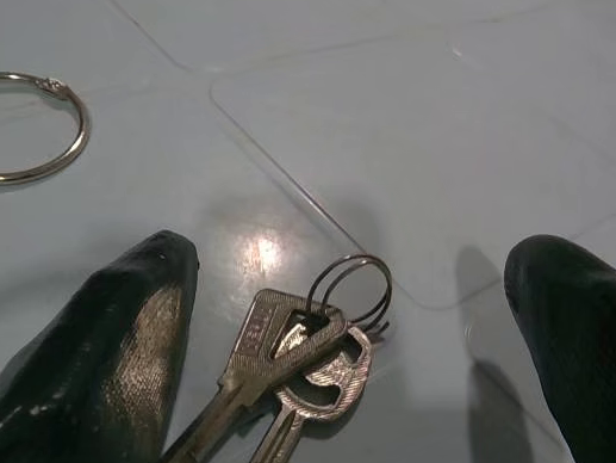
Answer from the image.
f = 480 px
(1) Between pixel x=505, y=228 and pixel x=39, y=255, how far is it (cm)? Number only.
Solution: 12.0
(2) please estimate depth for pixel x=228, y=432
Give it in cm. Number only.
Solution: 9.1
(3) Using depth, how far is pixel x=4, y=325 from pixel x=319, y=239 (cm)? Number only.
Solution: 7.1
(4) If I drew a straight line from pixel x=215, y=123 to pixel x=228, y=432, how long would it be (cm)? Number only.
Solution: 8.7
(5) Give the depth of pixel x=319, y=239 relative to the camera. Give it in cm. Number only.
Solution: 12.4
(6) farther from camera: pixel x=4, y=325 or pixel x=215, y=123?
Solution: pixel x=215, y=123
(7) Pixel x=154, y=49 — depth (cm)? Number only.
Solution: 15.8
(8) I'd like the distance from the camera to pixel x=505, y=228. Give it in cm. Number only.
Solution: 13.9
